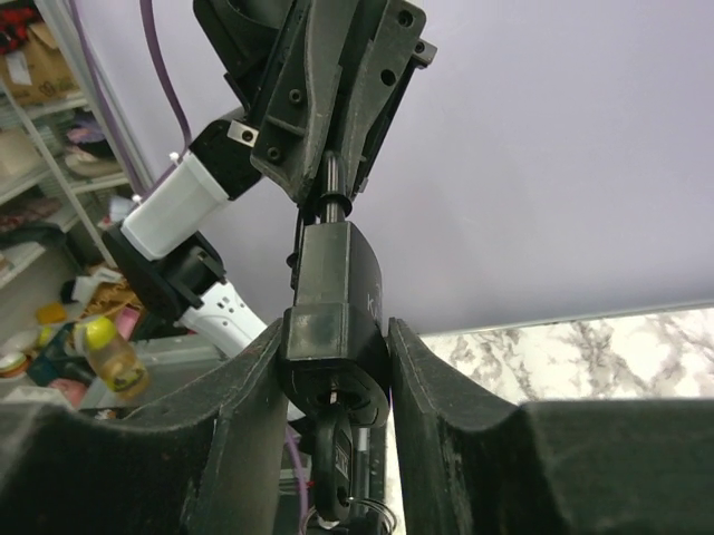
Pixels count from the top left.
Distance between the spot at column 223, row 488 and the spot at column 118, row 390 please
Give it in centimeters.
89.9 centimeters
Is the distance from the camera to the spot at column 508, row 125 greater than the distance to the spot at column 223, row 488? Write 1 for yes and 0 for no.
1
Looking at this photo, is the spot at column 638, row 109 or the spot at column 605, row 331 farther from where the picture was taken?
the spot at column 605, row 331
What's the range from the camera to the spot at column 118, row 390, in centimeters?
82.7 centimeters
